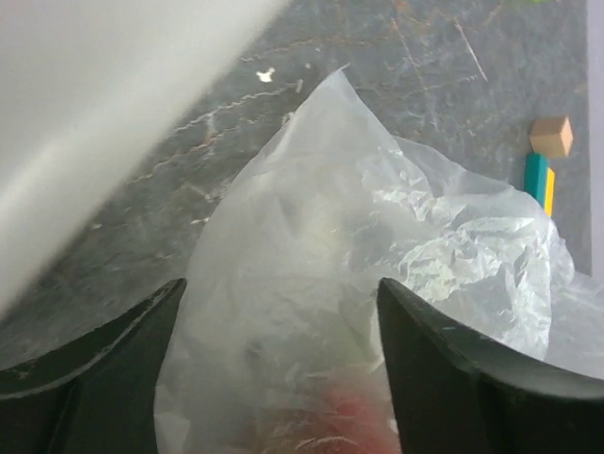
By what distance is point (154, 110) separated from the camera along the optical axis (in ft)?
0.57

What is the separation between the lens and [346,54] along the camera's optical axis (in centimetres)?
25.6

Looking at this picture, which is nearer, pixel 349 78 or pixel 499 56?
pixel 349 78

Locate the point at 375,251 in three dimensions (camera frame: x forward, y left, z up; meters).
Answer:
(0.209, -0.034, -0.011)

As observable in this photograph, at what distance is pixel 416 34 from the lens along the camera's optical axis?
0.31 m

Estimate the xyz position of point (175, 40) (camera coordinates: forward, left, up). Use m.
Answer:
(0.179, 0.051, 0.074)

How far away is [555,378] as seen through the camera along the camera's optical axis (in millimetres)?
72

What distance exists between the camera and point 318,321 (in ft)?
0.64

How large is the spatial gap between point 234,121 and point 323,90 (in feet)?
0.20

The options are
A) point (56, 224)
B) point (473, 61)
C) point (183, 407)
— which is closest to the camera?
point (56, 224)

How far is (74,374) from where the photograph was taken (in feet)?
0.24

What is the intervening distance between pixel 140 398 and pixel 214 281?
9.7cm

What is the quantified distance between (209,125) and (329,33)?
0.320 feet

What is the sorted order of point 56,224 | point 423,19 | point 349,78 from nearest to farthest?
point 56,224
point 349,78
point 423,19

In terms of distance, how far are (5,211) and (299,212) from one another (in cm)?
11.7

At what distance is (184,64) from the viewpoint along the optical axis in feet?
0.60

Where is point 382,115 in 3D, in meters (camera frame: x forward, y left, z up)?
(0.280, -0.049, 0.069)

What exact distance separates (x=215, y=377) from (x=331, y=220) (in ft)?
0.28

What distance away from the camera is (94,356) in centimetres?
8.2

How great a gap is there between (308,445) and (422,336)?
0.369 feet

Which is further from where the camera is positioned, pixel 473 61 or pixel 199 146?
pixel 473 61

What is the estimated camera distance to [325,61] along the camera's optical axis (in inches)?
9.57
